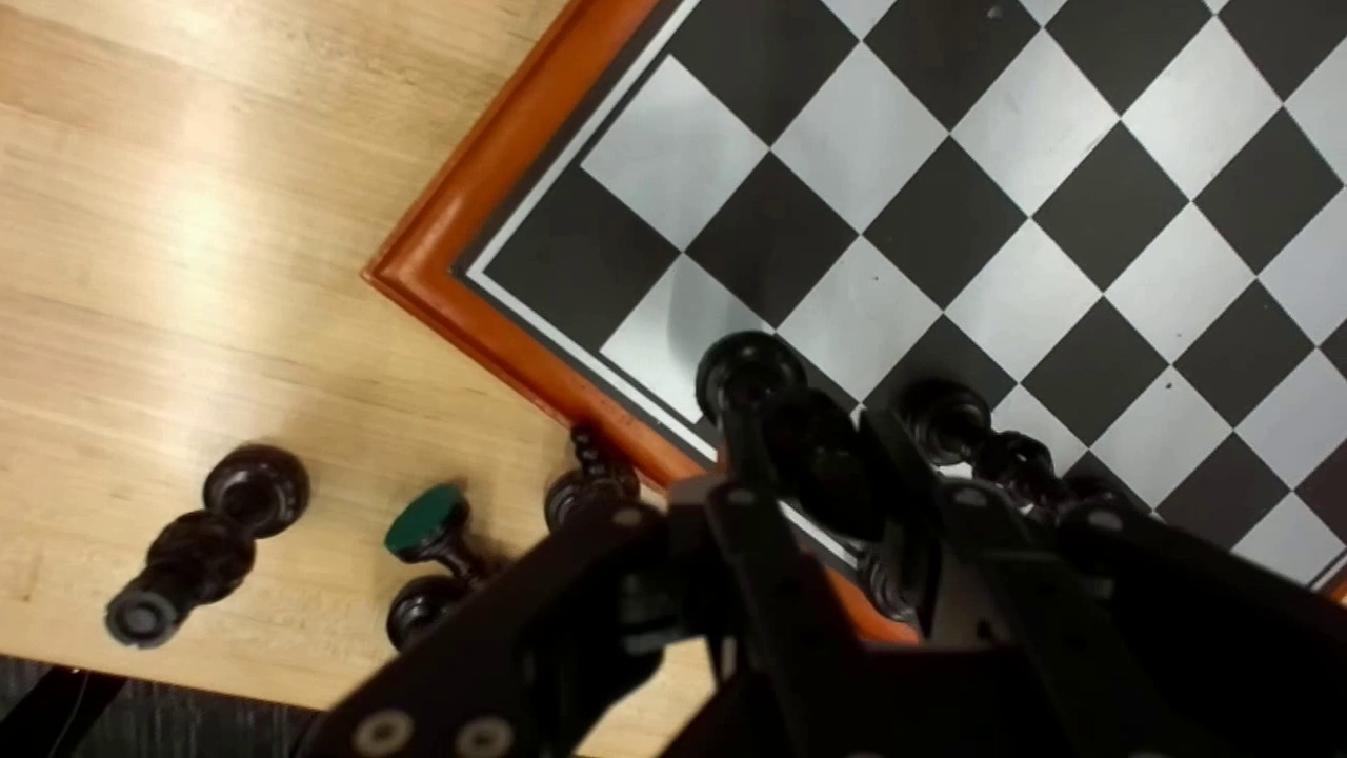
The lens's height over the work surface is 10 inches.
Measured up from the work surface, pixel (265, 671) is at 0 inches.
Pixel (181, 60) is 0 inches above the work surface.
